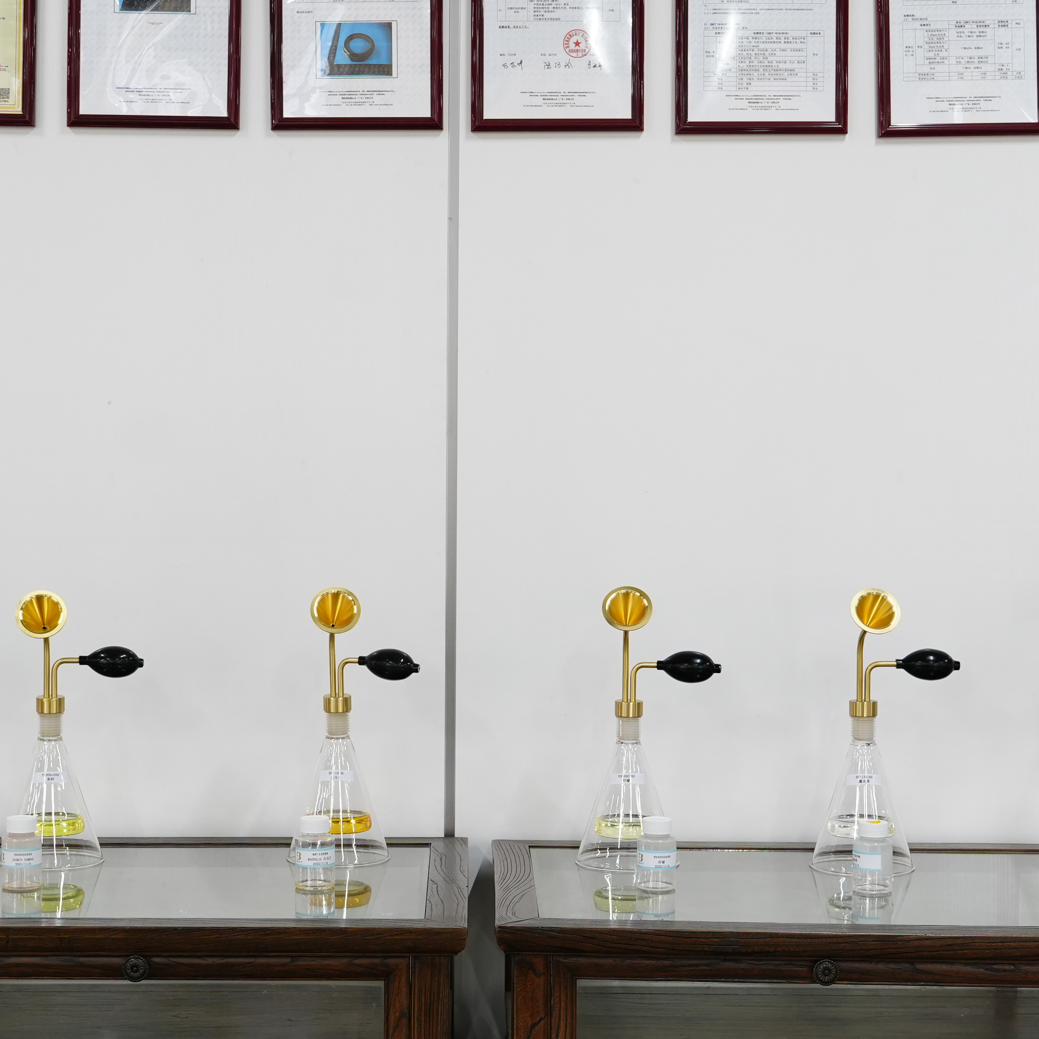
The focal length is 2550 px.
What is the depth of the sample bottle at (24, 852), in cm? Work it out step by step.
Opposite edges: (21, 814), (21, 892)
Real size ≈ 9.6 cm
Apparent size = 892 - 814 = 78 px
Distance = focal length · real size / apparent size = 2550 · 9.6 / 78 = 313.8 cm
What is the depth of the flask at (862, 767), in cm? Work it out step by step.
Opposite edges: (886, 592), (841, 875)
Real size ≈ 37.4 cm
Apparent size = √((886 - 841)² + (875 - 592)²) = 287 px
Distance = focal length · real size / apparent size = 2550 · 37.4 / 287 = 332.3 cm
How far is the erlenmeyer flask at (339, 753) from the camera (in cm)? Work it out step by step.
Opposite edges: (345, 588), (343, 876)
Real size ≈ 38.9 cm
Apparent size = √((345 - 343)² + (876 - 588)²) = 288 px
Distance = focal length · real size / apparent size = 2550 · 38.9 / 288 = 344.4 cm
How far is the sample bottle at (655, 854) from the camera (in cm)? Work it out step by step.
Opposite edges: (659, 814), (653, 895)
Real size ≈ 9.9 cm
Apparent size = √((659 - 653)² + (895 - 814)²) = 81 px
Distance = focal length · real size / apparent size = 2550 · 9.9 / 81 = 311.7 cm
